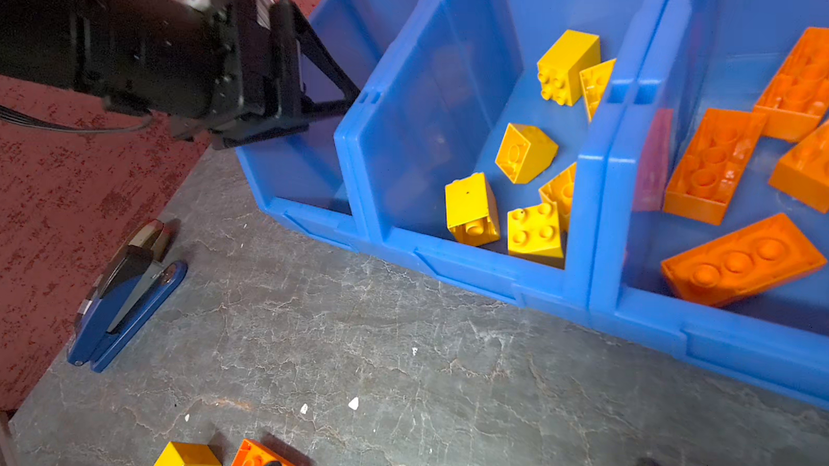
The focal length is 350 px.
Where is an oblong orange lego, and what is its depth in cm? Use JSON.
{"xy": [766, 256], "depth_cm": 18.2}
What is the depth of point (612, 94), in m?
0.146
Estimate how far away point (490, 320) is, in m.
0.250
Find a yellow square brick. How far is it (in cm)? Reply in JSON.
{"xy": [471, 206], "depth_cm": 25.2}
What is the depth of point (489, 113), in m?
0.310
